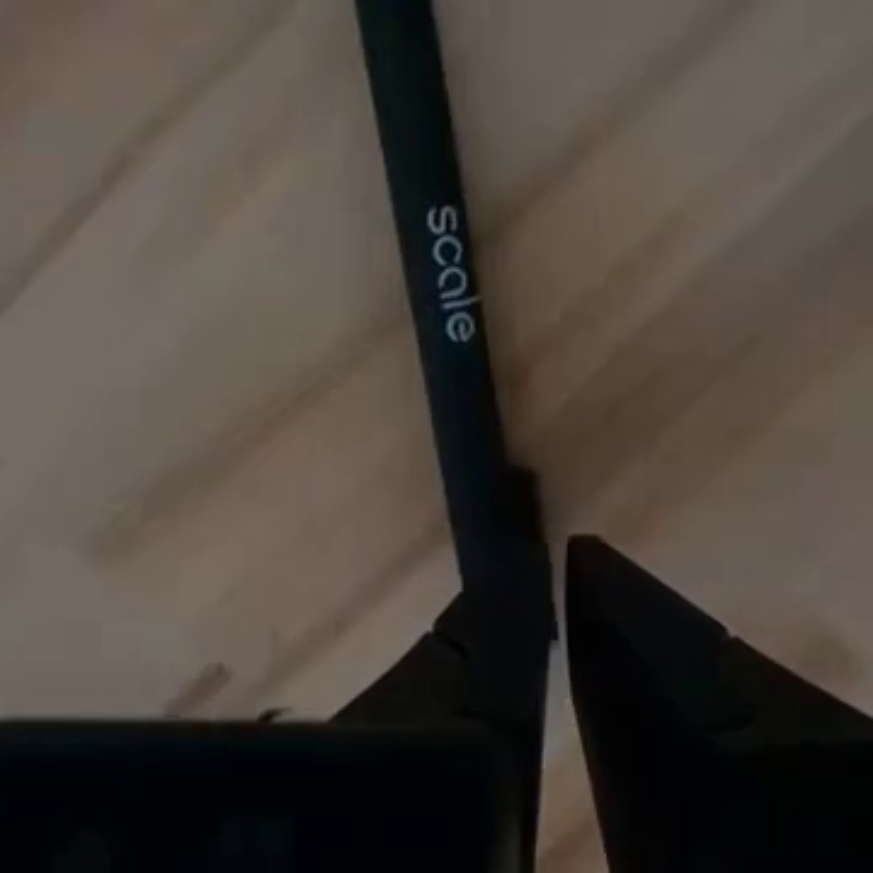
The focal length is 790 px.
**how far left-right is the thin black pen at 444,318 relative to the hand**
Probably 1.7cm left.

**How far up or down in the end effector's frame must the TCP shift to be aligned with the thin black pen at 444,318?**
It's 3.5cm up.

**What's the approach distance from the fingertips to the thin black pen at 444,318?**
The thin black pen at 444,318 is 0.7cm ahead.

